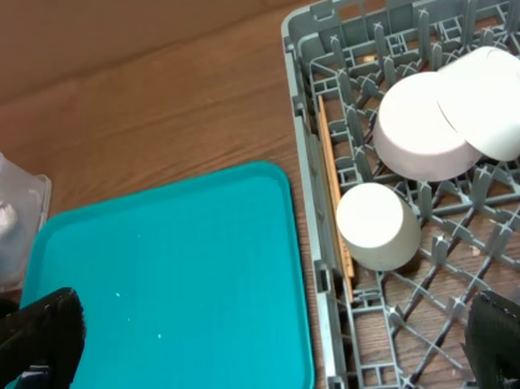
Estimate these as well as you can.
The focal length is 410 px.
Tell me the distance from the viewpoint to the white cup at (375,216).
Options: 182 millimeters | 98 millimeters | 629 millimeters | 338 millimeters

338 millimeters

Is the white cup at (375,216) more than 30 millimeters in width?
Options: No | Yes

Yes

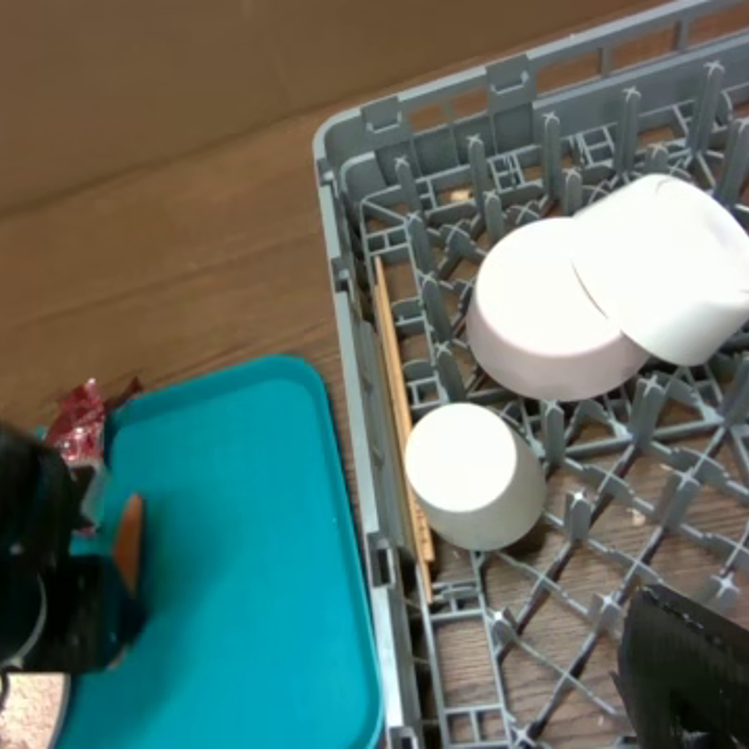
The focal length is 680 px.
Tell me the distance from the viewpoint to the white cup at (473,465).
Options: 338 millimeters | 500 millimeters

338 millimeters

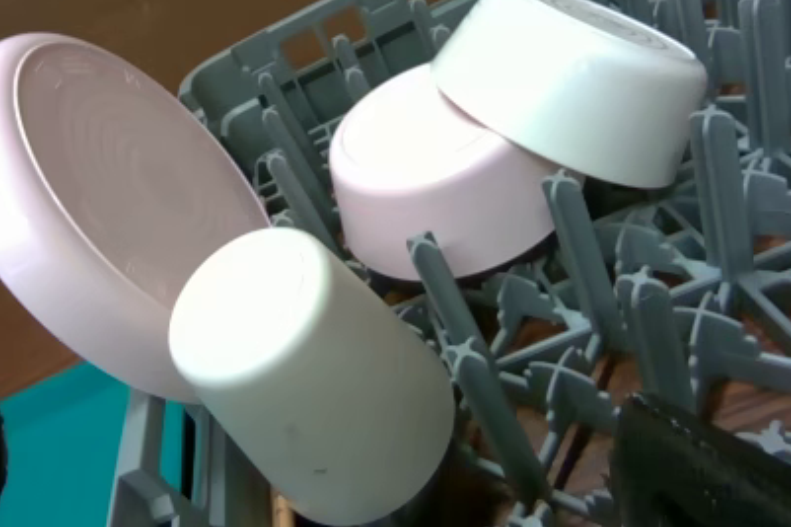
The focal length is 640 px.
Tell me the distance from the viewpoint to the white cup at (318,377).
Options: 312 millimeters | 545 millimeters | 179 millimeters | 102 millimeters

179 millimeters

